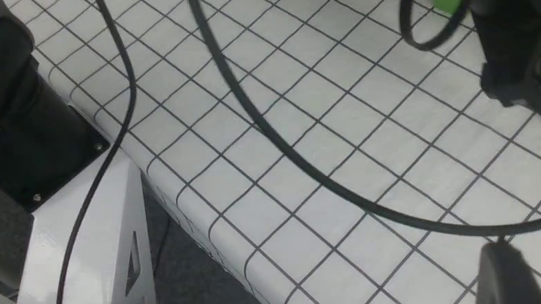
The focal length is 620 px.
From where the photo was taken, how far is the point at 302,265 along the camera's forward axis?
0.484 metres

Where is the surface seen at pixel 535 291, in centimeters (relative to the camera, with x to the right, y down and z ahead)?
(3.9, 2.1, 9.1)

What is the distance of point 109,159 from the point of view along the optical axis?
0.611 m

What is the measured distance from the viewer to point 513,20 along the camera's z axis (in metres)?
0.340

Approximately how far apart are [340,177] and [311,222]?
0.046 m

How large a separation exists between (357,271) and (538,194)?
0.484 ft

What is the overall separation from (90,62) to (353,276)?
1.271ft

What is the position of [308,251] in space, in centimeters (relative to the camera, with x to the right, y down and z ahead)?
(3.0, 7.8, 48.9)

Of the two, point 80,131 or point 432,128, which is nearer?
point 432,128

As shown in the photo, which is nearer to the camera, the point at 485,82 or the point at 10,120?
the point at 485,82

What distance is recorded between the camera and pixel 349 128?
54.1 cm

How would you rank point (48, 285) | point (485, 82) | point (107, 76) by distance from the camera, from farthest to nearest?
1. point (107, 76)
2. point (48, 285)
3. point (485, 82)

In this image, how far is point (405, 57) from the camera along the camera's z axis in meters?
0.566

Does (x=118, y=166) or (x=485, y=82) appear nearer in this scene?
(x=485, y=82)

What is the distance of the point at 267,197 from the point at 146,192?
17.3 centimetres

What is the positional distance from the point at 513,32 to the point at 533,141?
6.66 inches

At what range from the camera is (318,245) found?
489 millimetres

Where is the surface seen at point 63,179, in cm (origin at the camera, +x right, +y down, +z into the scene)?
(-19.5, 2.6, 60.8)

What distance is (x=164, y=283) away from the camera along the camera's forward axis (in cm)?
142.6

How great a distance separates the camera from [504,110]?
1.658ft

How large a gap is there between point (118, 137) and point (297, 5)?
8.80 inches

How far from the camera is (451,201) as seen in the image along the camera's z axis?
0.476 m

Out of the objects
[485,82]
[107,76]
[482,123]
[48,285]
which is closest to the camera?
[485,82]
